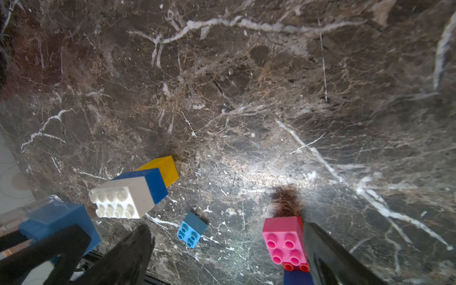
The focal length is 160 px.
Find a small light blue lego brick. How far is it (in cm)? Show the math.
Pixel: (192, 228)
Endpoints: (184, 240), (199, 218)
Size in the image = √((199 - 184)² + (240 - 218)²) = 27 px
Actual size ≈ 3.7 cm
Distance from the camera = focal length · actual size / size in the image = 160 · 3.7 / 27 = 21.9 cm
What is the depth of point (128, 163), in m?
0.26
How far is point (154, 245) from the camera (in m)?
0.30
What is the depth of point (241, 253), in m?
0.23
